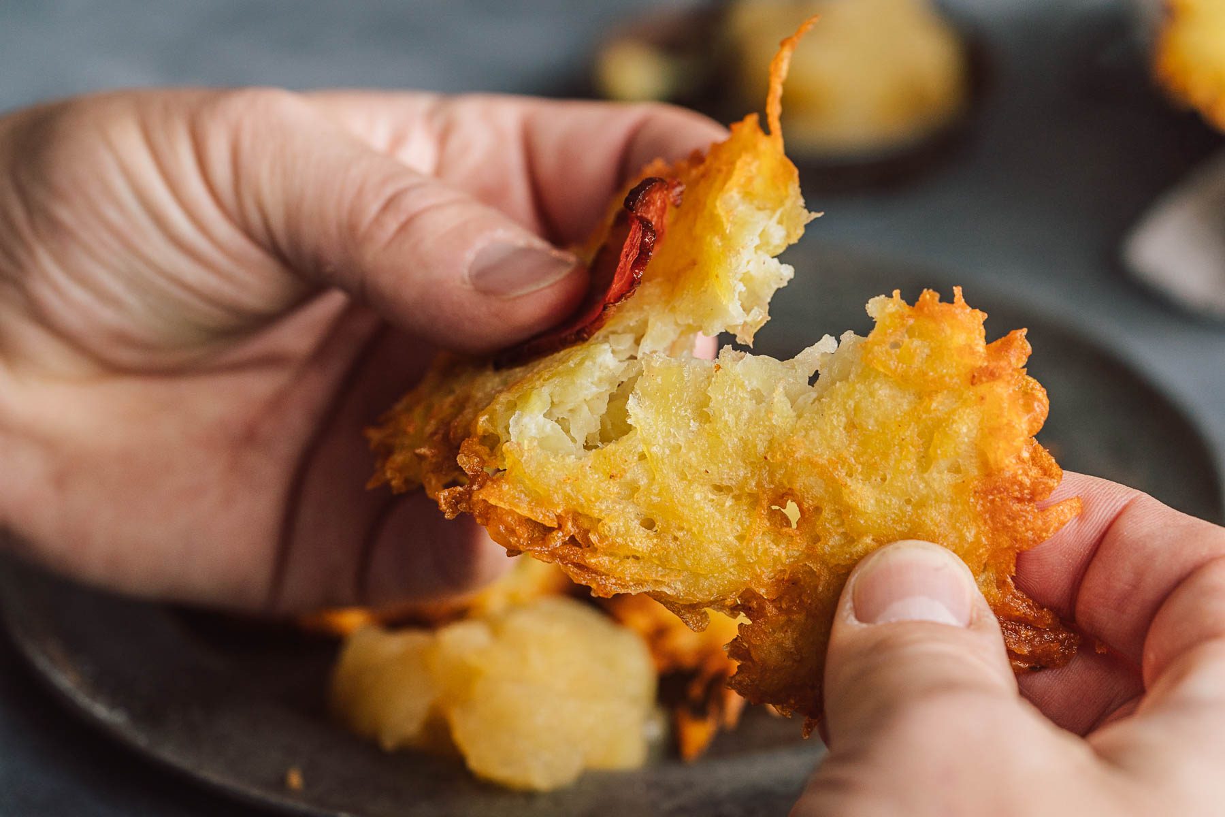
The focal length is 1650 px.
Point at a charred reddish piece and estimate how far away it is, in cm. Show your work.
Pixel: (609, 269)
Opposite edges: (503, 367), (678, 182)
Span in pixels = sqrt((678 - 503)**2 + (367 - 182)**2) = 255 px
Real span ~ 3.2 cm
Depth = focal length * real span / span in pixels = 1650 * 3.2 / 255 = 20.7 cm
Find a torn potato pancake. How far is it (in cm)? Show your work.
Pixel: (747, 436)
Opposite edges: (404, 397), (1076, 500)
Span in pixels = sqrt((1076 - 404)**2 + (500 - 397)**2) = 680 px
Real span ~ 8.0 cm
Depth = focal length * real span / span in pixels = 1650 * 8.0 / 680 = 19.4 cm
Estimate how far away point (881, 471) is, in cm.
19.1
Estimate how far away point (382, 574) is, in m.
0.27
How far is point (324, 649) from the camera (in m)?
0.29
